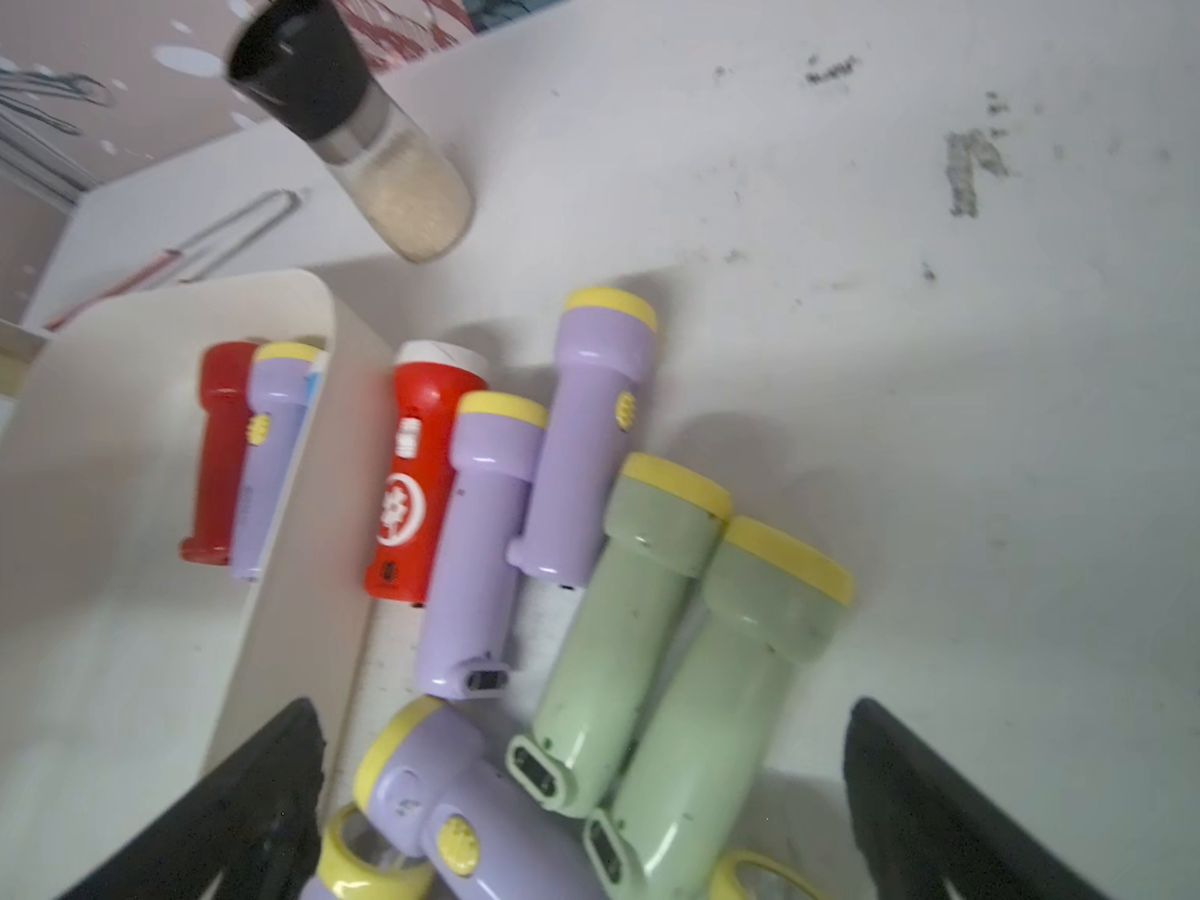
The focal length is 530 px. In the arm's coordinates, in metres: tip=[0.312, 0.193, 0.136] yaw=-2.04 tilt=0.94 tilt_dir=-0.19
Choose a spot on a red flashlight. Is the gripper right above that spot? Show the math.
Red flashlight: pixel (439, 369)
Spot straight below the gripper: (681, 707)
Offset right in the picture: about -0.106 m
Offset up in the picture: about 0.134 m
Picture right, in the arm's axes = (cos(yaw), sin(yaw)) = (cos(-2.04), sin(-2.04)) = (-0.452, -0.892)
Picture up, in the arm's axes = (-sin(yaw), cos(yaw)) = (0.892, -0.452)
Move = offset right * picture right + offset up * picture up = -0.106 * (-0.452, -0.892) + 0.134 * (0.892, -0.452) = (0.167, 0.034) m
Target = tip + move = (0.312, 0.193) + (0.167, 0.034) = (0.479, 0.227) m
Distance to move = sqrt(0.167^2 + 0.034^2) = 0.170 m
Lined up (within 0.02 m)? 0.170 >= 0.02, so no
